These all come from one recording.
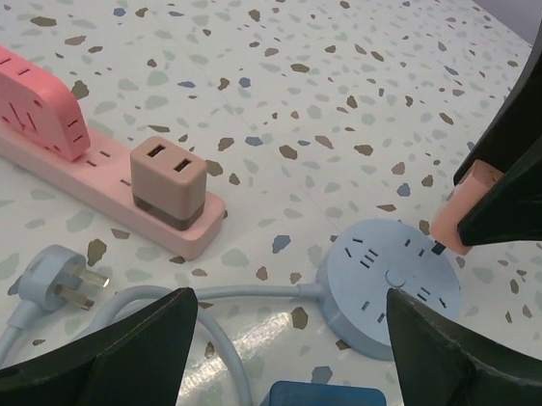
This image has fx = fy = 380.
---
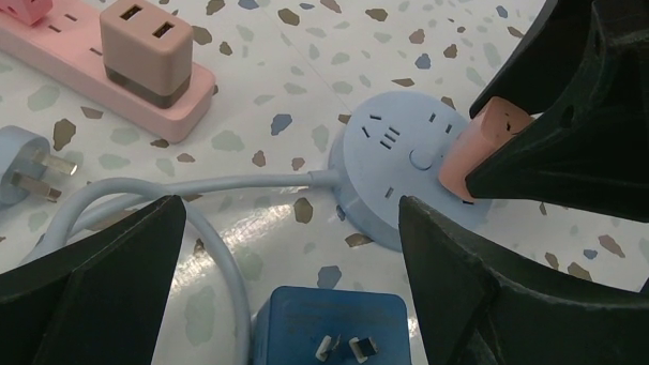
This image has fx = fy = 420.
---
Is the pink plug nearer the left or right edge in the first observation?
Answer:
left
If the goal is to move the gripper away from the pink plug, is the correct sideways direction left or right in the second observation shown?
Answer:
left
